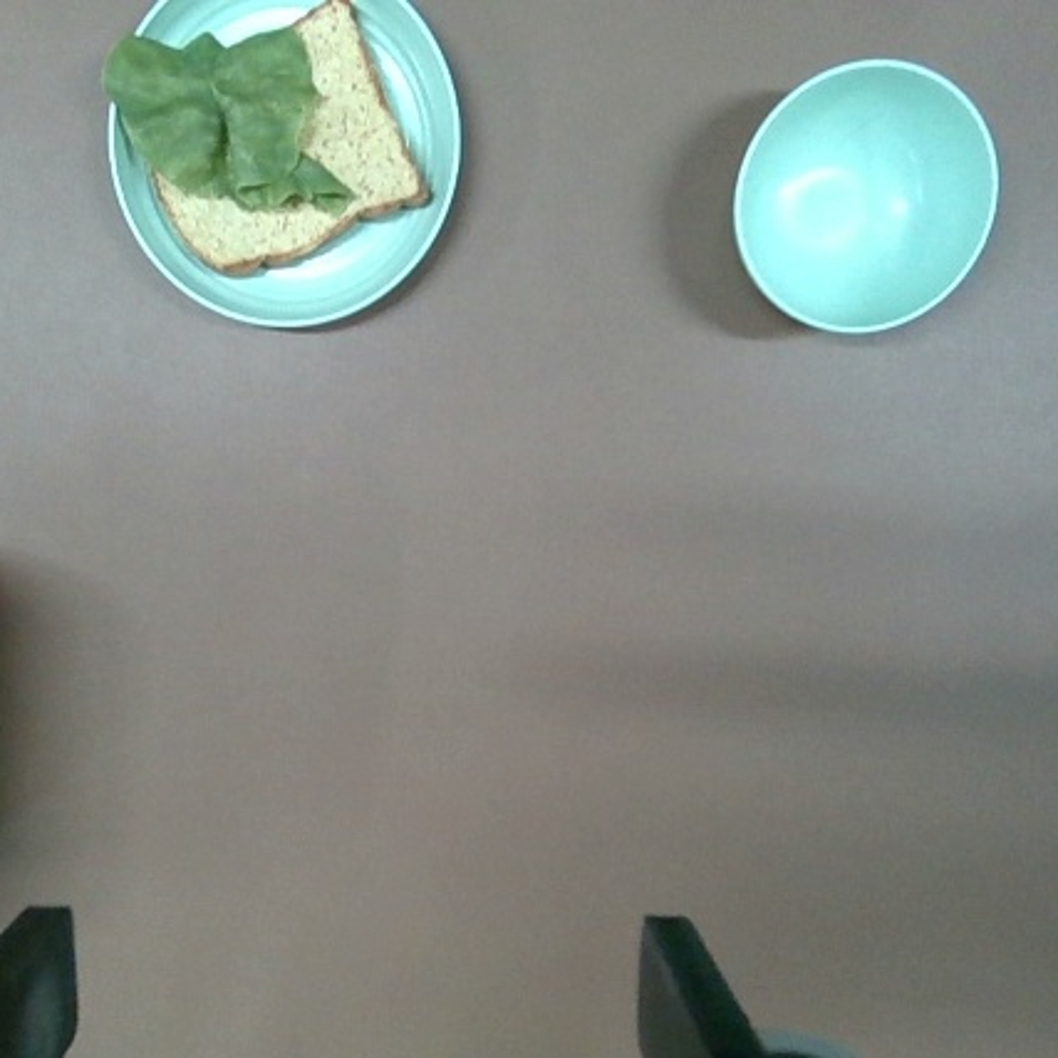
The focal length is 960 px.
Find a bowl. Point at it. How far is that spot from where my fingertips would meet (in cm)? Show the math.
Where the fingertips would meet: pixel (358, 968), depth: about 16.4 cm
Bowl: pixel (870, 174), depth: about 53.4 cm
Forward = object depth - fingertip depth = 53.4 - 16.4 = 37.0 cm
Right of the fingertips: about 26.4 cm
Down from the fingertips: about -30.4 cm
Distance = sqrt(forward^2 + right^2 + down^2) = sqrt(37.0^2 + 26.4^2 + (-30.4)^2) = 54.7 cm
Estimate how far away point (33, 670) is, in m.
0.637
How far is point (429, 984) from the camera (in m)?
0.672
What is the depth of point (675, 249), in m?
0.562
